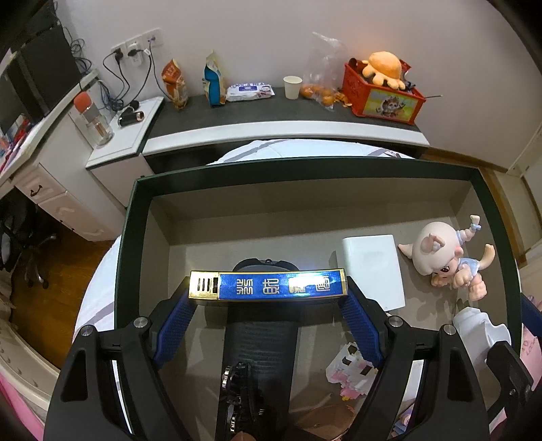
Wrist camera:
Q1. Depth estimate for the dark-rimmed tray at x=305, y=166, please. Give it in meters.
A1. 0.116 m

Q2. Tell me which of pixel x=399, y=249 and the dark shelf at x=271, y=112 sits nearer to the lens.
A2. pixel x=399, y=249

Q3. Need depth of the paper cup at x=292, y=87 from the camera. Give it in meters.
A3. 0.701 m

